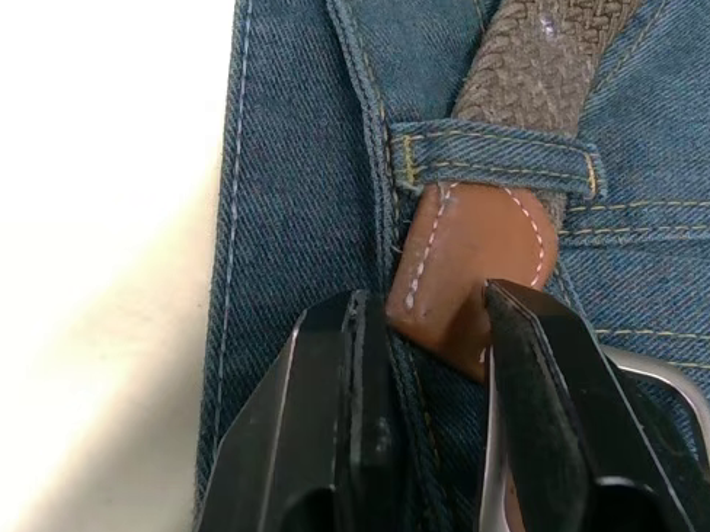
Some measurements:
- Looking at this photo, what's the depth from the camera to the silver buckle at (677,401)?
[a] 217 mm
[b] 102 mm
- [b]
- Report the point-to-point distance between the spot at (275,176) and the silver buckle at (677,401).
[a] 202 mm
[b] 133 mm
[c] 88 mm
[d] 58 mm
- [c]
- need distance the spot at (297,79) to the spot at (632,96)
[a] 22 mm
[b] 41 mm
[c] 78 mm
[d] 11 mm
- [c]
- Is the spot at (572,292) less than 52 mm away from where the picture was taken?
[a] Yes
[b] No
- [b]
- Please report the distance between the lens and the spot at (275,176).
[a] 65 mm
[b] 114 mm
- [b]
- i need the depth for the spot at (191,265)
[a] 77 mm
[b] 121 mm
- [b]
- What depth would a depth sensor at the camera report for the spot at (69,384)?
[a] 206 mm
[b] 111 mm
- [b]
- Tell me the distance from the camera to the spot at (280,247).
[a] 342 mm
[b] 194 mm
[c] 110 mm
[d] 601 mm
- [c]
